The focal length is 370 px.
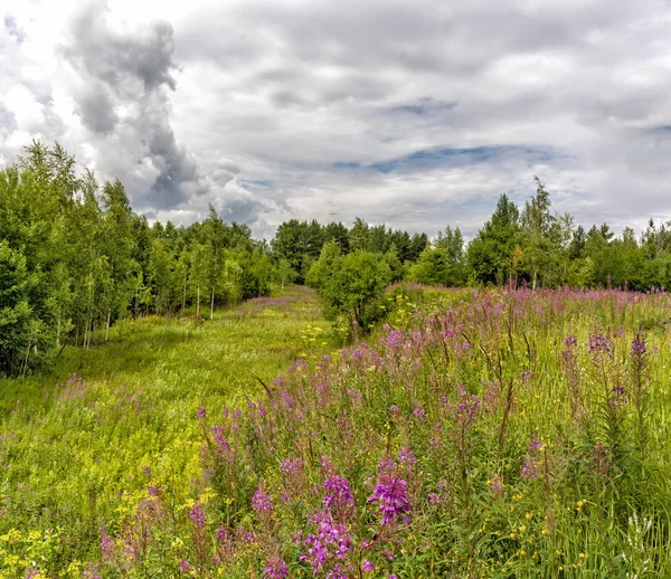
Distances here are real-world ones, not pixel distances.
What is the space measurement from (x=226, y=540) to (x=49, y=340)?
1291 cm

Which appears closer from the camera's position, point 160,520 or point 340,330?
point 160,520

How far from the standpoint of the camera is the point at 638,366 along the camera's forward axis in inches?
84.3

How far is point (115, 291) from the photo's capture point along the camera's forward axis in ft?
59.5

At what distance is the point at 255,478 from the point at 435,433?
7.79 ft

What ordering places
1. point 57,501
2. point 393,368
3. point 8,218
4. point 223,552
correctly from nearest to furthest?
point 223,552 → point 393,368 → point 57,501 → point 8,218

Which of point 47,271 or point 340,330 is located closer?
point 47,271

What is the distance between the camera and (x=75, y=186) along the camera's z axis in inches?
713

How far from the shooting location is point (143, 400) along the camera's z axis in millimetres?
9508

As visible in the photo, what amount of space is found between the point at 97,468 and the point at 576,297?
33.7 feet

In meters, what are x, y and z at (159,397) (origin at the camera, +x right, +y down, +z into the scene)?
(-4.86, 2.98, 10.15)

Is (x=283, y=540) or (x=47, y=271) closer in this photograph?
(x=283, y=540)

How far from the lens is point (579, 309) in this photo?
754cm

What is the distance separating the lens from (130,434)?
7.87 m

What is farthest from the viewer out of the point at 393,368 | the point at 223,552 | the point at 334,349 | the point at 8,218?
the point at 334,349

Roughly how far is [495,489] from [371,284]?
1423 centimetres

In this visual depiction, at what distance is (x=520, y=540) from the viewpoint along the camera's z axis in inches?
75.1

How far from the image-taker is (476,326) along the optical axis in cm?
542

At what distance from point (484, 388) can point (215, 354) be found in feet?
45.0

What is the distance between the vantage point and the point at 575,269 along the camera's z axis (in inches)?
1425

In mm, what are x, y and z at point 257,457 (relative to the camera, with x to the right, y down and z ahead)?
(-925, 2002, 4375)

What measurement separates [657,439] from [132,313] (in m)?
31.3

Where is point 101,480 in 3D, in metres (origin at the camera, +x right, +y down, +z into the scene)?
(-3.71, 3.02, 5.82)
